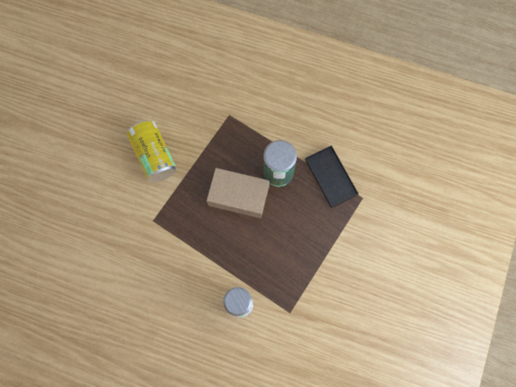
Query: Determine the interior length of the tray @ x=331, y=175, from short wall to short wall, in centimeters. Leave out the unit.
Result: 12
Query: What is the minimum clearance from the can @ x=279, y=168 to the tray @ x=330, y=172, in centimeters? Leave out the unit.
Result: 3
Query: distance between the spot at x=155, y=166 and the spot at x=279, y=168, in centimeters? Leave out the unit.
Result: 26
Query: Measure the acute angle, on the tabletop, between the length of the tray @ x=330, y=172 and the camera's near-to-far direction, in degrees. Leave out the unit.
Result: 24
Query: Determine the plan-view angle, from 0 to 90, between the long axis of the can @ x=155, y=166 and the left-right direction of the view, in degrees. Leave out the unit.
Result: 64
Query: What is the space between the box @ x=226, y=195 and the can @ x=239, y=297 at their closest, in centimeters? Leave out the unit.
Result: 16
